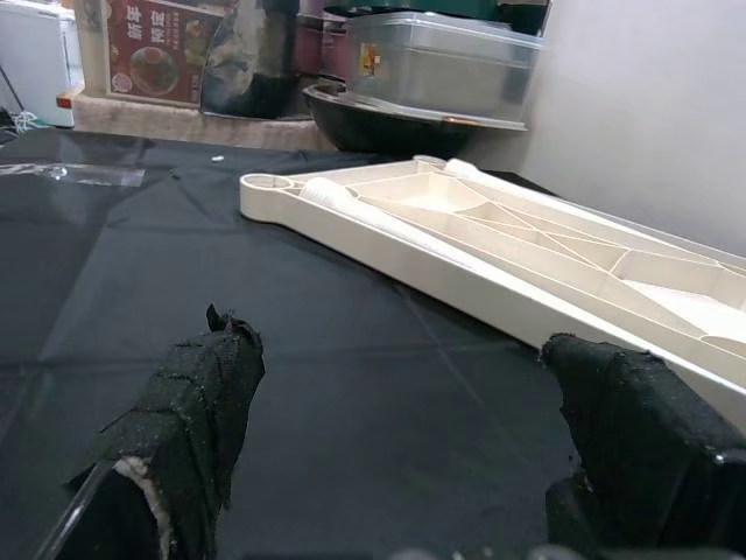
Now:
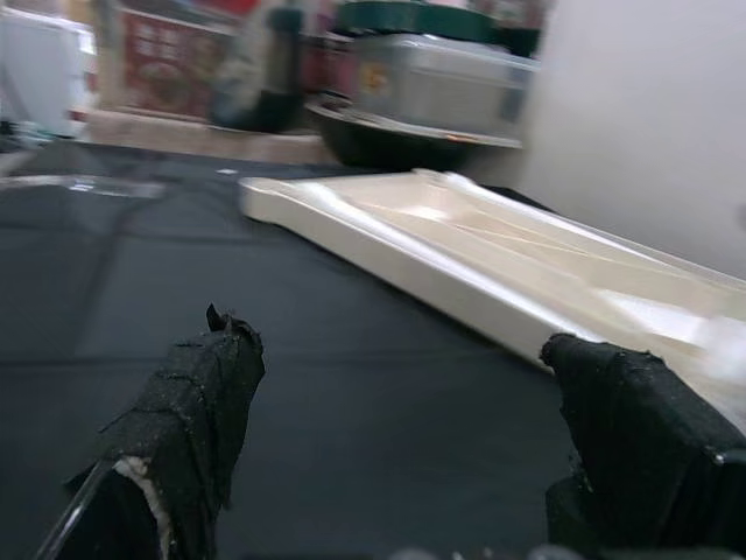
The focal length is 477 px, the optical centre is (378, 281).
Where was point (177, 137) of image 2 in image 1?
[169, 124]
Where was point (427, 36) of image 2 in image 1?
[426, 14]
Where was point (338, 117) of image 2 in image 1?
[335, 100]
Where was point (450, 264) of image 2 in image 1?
[455, 253]
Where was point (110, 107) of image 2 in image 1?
[99, 94]
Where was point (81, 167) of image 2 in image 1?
[61, 155]
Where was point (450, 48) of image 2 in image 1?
[450, 25]
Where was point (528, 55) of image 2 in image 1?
[534, 32]
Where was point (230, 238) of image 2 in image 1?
[221, 229]
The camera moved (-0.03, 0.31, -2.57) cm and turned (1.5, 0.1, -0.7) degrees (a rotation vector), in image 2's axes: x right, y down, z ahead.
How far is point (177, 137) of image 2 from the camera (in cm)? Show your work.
Same point in image 1: (169, 124)
Lens distortion: small
With the camera's turn undone = (169, 124) rotated by (-1.5, -0.1, 0.7) degrees = (172, 135)
Shift in x = 172 - 177 = -5 px, too small to triangulate
Estimated depth ≈ 95.6 cm
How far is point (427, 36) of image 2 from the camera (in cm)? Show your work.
Same point in image 1: (426, 14)
Lens distortion: small
With the camera's turn undone = (426, 14) rotated by (-1.5, -0.1, 0.7) degrees = (428, 31)
Shift in y = 31 - 36 = -5 px, too small to triangulate
Estimated depth ≈ 78.8 cm
